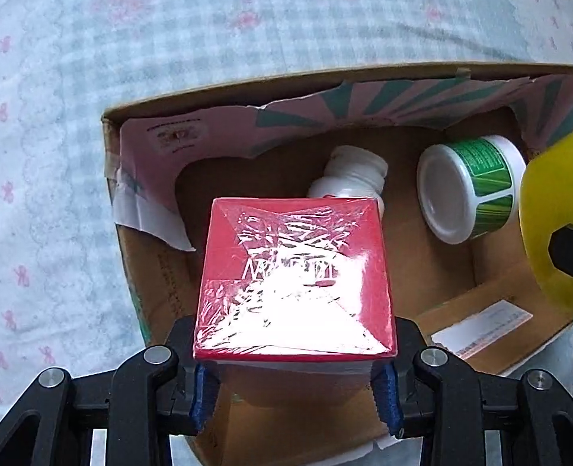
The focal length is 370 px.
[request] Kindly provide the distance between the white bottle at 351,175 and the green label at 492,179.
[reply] Around 0.089m.
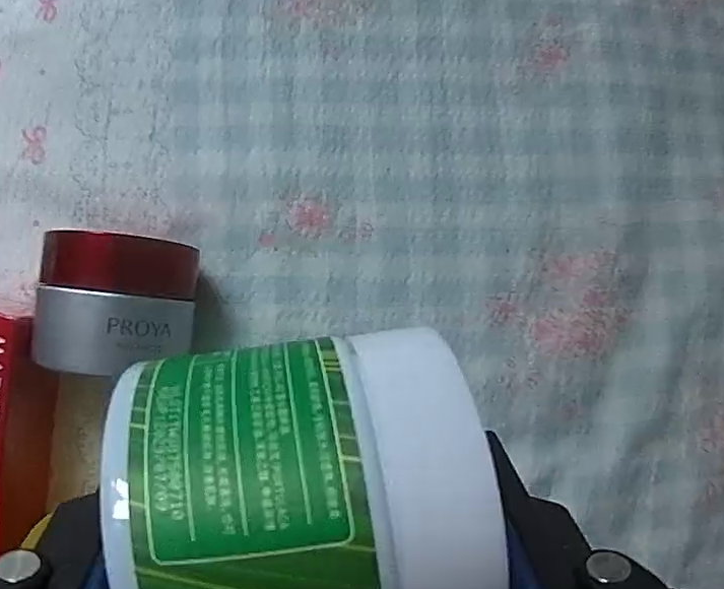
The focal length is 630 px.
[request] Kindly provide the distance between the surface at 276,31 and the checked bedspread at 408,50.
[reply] Around 0.049m.
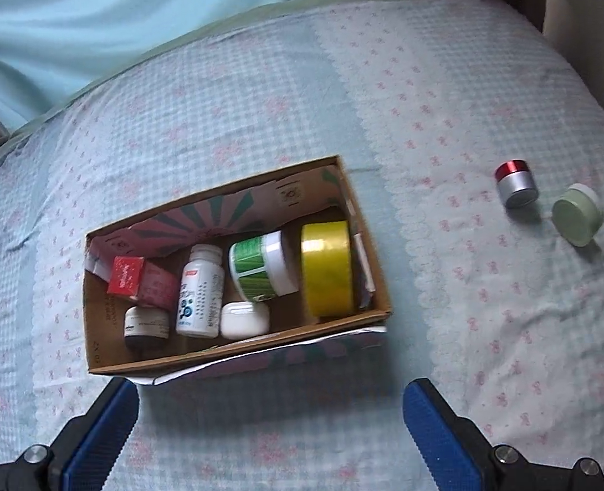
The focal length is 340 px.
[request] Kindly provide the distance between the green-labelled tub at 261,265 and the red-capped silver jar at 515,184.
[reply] Around 0.314m.
